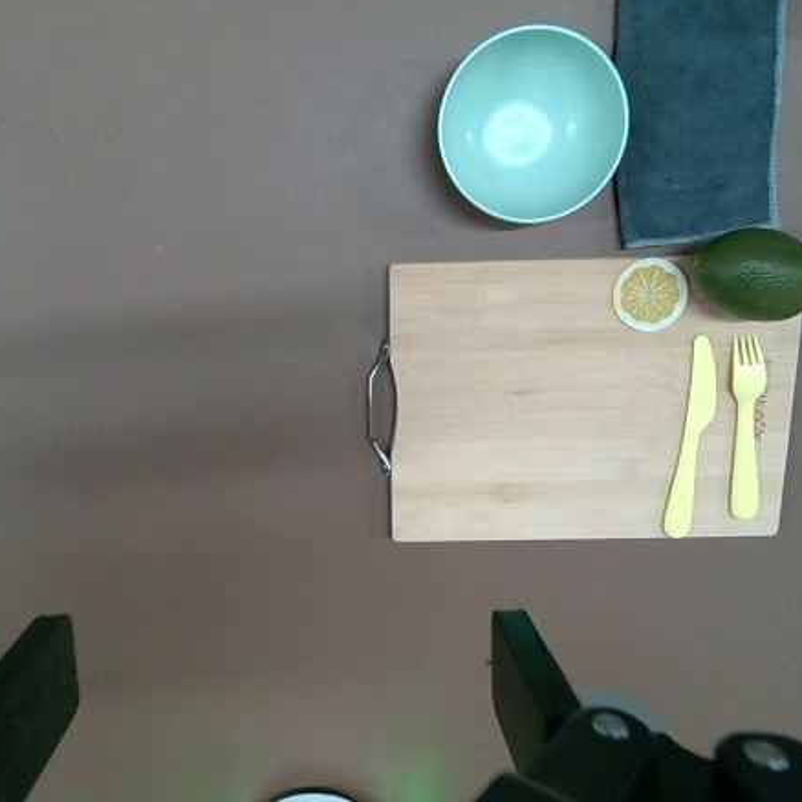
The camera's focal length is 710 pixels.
> Which would turn out longer in real life, the lemon slice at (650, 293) or the mint-green bowl at (533, 119)?
the mint-green bowl
> To be placed on the mint-green bowl at (533, 119), does the cutting board at (541, 412) have to go down or up in the frame?
up
> Right or left? Which way must the lemon slice be moved for it to appear horizontally centred in the photo?
left
> With the gripper camera fixed, should the cutting board at (541, 412) be shifted right or left to centre it horizontally?
left
> On the screen, to get to the lemon slice, which vertical direction does the mint-green bowl at (533, 119) need to take?
down
